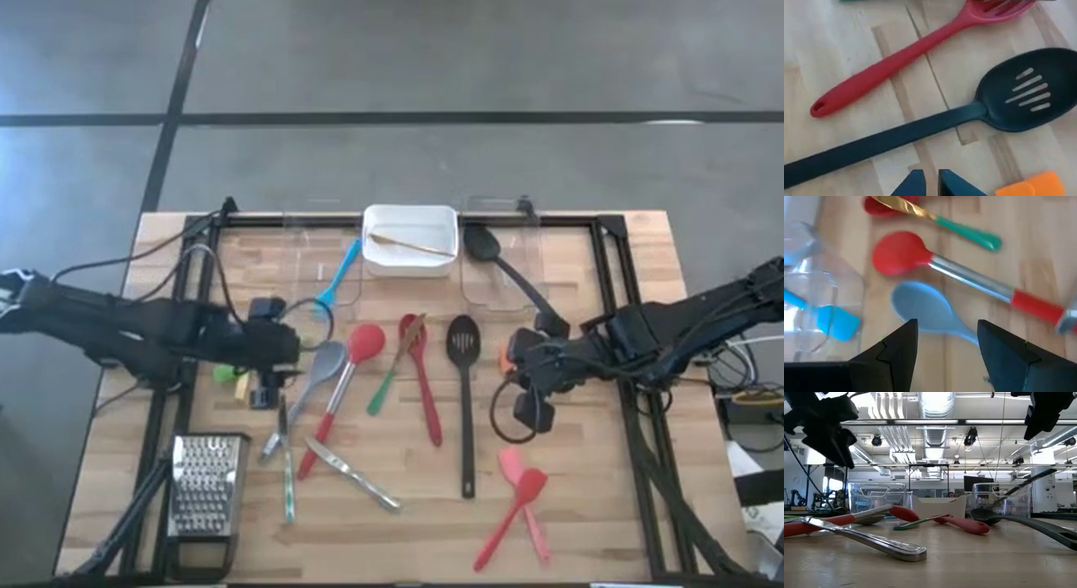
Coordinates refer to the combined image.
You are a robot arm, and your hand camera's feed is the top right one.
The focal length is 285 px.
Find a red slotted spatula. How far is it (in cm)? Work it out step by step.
Pixel: (919, 45)
Opposite edges: (819, 98), (1007, 1)
Apparent span = √((1007 − 819)² + (98 − 1)²) = 212 px
True span ≈ 21.5 cm
Depth = focal length × true span ÷ apparent span = 285 × 21.5 ÷ 212 = 28.9 cm
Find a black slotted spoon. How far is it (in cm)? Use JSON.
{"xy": [917, 135], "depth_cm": 26.3}
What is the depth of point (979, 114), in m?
0.270
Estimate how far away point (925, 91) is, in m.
0.290
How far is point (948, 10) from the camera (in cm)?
30.6
